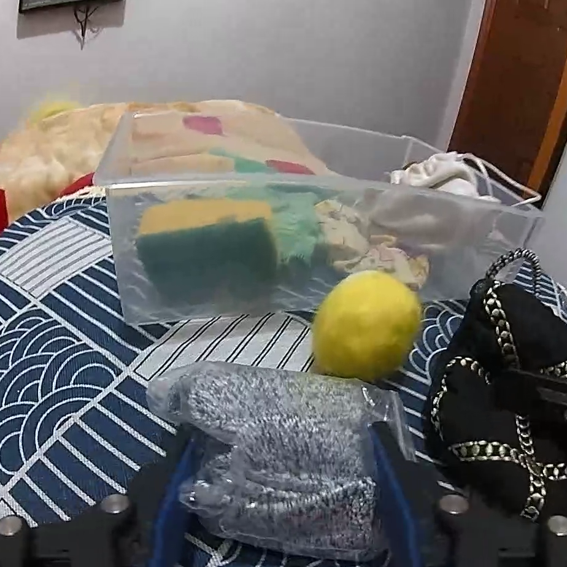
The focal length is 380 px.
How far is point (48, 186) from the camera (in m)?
0.471
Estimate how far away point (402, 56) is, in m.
1.508
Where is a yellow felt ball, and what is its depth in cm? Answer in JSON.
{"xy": [365, 326], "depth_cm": 14.1}
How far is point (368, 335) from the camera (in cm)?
14.1
